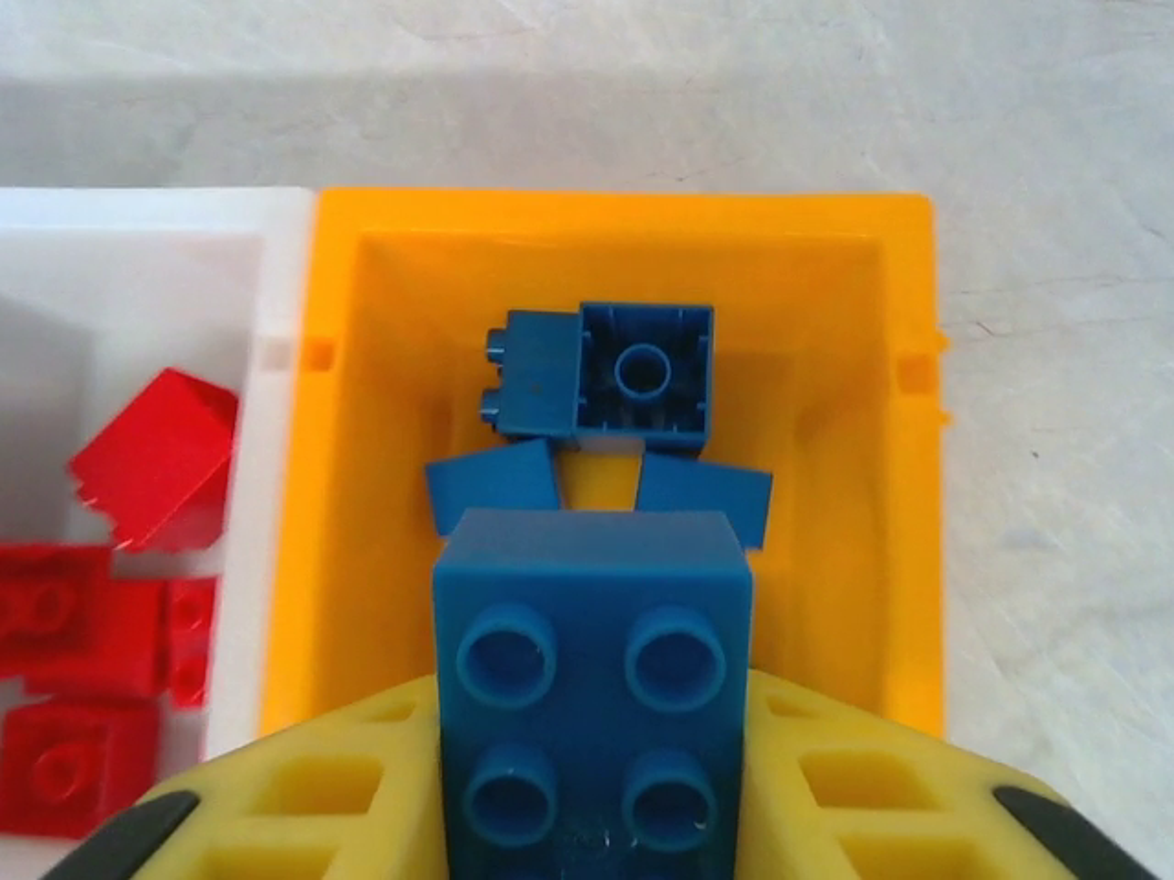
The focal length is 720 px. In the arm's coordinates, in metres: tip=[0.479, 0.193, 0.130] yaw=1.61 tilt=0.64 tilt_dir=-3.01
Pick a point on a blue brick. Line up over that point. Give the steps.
Blue brick: pixel (595, 690)
Going straight down, the gripper lands at: (589, 714)
Offset right in the image ≈ 0.002 m
Offset up in the image ≈ 0.007 m
Image right, in the arm's axes = (cos(yaw), sin(yaw)) = (cos(1.61), sin(1.61)) = (-0.039, 0.999)
Image up, in the arm's axes = (-sin(yaw), cos(yaw)) = (-0.999, -0.039)
Move = offset right × image right + offset up × image up = 0.002 × (-0.039, 0.999) + 0.007 × (-0.999, -0.039) = (-0.007, 0.002) m
Goal = tip + move = (0.479, 0.193) + (-0.007, 0.002) = (0.472, 0.195) m
Length of the move = √((-0.007)² + 0.002²) = 0.007 m
Lined up before the move (within 0.02 m)? 0.007 < 0.02, so yes
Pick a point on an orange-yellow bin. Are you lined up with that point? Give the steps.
Orange-yellow bin: pixel (899, 461)
Going straight down, the gripper lands at: (589, 714)
Offset right in the image ≈ 0.053 m
Offset up in the image ≈ 0.037 m
Image right, in the arm's axes = (cos(yaw), sin(yaw)) = (cos(1.61), sin(1.61)) = (-0.039, 0.999)
Image up, in the arm's axes = (-sin(yaw), cos(yaw)) = (-0.999, -0.039)
Move = offset right × image right + offset up × image up = 0.053 × (-0.039, 0.999) + 0.037 × (-0.999, -0.039) = (-0.039, 0.052) m
Goal = tip + move = (0.479, 0.193) + (-0.039, 0.052) = (0.440, 0.245) m
Length of the move = √((-0.039)² + 0.052²) = 0.065 m
Lined up (within 0.02 m)? 0.065 ≥ 0.02, so no
